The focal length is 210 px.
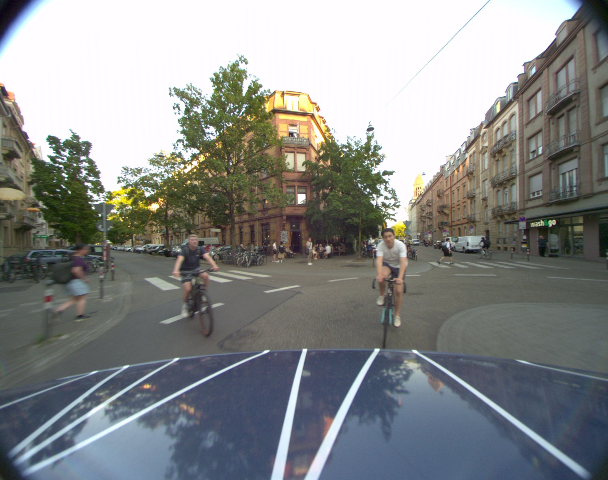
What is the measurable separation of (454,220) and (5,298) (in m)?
51.1

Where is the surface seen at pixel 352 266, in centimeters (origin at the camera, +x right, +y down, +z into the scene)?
(299, 154, 1353)

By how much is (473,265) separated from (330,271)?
9.51m

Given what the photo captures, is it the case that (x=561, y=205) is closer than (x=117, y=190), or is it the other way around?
(x=561, y=205)

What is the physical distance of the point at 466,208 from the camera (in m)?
35.1

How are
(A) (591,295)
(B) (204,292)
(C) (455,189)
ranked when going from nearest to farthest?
(B) (204,292) < (A) (591,295) < (C) (455,189)

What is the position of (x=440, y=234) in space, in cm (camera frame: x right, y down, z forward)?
(3234, -202, 5109)

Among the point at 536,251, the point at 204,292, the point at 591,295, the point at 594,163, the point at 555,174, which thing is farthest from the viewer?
the point at 536,251

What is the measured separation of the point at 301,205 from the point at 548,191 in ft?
67.9

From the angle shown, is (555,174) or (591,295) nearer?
(591,295)

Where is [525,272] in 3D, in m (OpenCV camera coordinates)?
(10.98, 1.49, 10.63)

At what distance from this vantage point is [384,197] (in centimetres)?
1537

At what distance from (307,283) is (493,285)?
271 inches

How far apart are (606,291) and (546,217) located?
13.2 meters

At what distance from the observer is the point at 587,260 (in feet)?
45.6

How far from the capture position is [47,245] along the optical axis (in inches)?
1522

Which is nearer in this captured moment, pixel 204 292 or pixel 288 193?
pixel 204 292

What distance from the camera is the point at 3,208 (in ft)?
65.7

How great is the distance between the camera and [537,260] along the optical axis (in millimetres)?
15905

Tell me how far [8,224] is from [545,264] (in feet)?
148

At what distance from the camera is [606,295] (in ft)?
19.8

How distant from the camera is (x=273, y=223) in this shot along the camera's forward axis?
2369 cm

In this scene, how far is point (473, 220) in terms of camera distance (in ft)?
101
